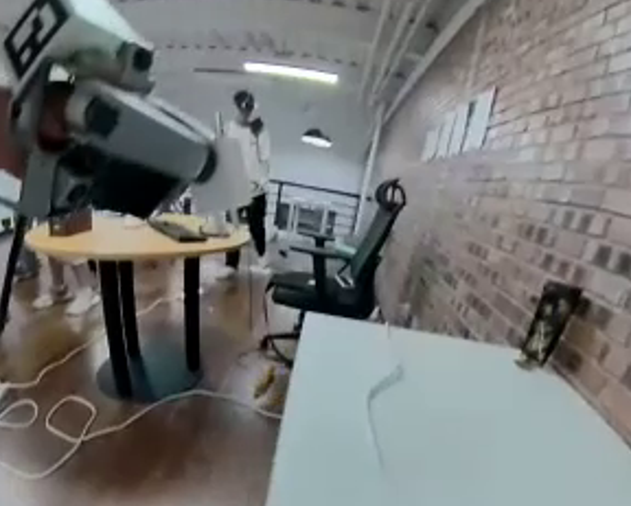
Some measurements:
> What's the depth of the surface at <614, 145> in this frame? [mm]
616
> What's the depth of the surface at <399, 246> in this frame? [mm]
2884
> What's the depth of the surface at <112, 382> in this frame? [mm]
1496
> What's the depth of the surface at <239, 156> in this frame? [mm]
207
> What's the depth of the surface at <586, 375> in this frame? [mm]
527
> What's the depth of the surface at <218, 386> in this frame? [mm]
1594
